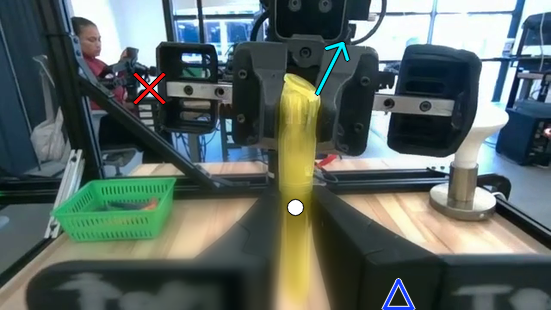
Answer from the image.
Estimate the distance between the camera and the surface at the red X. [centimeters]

167.7

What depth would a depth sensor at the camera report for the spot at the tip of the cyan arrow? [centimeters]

18.0

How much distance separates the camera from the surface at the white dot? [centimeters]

10.3

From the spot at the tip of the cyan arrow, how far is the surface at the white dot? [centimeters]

12.4

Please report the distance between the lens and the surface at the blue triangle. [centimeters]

4.9

